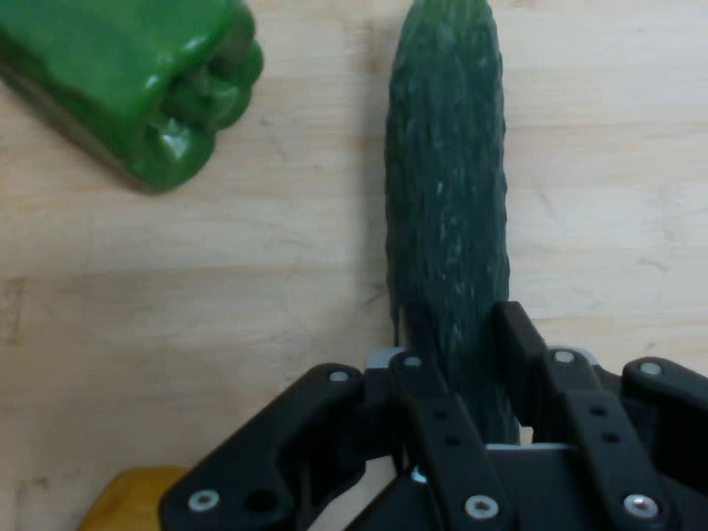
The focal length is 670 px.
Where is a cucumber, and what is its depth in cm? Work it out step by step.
Location: (446, 181)
Edge pixels: (387, 224), (505, 219)
Apparent size = √((505 − 387)² + (224 − 219)²) = 118 px
Real size ≈ 3.5 cm
Distance = focal length × real size / apparent size = 670 × 3.5 / 118 = 19.9 cm
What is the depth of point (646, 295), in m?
0.24
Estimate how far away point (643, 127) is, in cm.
25.5
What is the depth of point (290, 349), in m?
0.23
